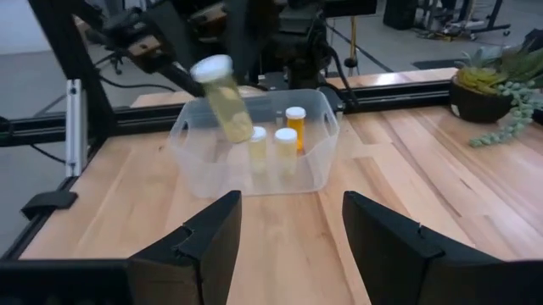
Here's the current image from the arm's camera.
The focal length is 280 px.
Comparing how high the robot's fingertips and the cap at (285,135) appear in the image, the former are lower.
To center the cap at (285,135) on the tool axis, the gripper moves 8 millimetres right and 39 millimetres down.
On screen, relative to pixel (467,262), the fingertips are higher.
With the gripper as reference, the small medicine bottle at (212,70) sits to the left.
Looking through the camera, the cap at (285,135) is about 333 millimetres away.
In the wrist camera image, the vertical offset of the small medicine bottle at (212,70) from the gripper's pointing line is 44 millimetres up.
